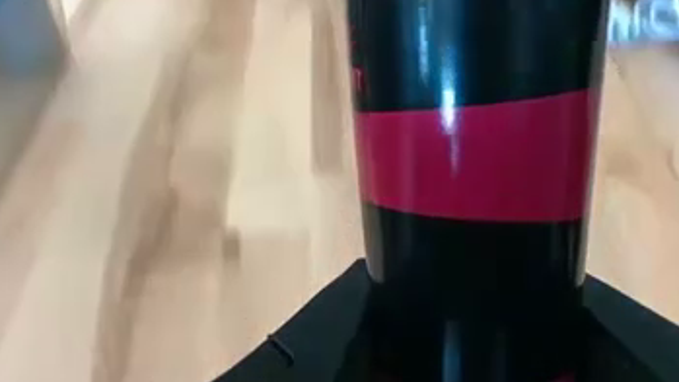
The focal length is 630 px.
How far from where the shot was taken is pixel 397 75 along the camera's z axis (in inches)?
2.87

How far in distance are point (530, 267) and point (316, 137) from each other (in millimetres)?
318

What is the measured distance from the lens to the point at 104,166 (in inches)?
14.57

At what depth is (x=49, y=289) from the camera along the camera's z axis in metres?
0.310

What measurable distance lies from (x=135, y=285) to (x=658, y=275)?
260mm

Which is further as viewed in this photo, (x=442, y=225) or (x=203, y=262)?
(x=203, y=262)

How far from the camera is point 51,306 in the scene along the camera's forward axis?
11.92 inches

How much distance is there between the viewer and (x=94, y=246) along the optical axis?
0.329 metres

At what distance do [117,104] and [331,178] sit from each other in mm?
151

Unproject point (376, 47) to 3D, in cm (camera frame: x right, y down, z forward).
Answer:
(0.5, -1.7, 7.4)

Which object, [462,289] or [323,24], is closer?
[462,289]

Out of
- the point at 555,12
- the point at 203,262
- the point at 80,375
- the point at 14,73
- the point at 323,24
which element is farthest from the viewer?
the point at 323,24

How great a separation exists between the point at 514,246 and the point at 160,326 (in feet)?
0.810

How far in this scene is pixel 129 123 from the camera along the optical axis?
0.398 meters

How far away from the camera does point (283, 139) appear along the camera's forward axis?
0.387 meters

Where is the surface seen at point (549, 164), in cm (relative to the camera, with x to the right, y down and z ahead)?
(2.5, -0.3, 7.2)

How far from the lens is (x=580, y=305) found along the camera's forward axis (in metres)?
0.084

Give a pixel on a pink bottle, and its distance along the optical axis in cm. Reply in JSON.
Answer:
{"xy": [479, 137], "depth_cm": 7.1}
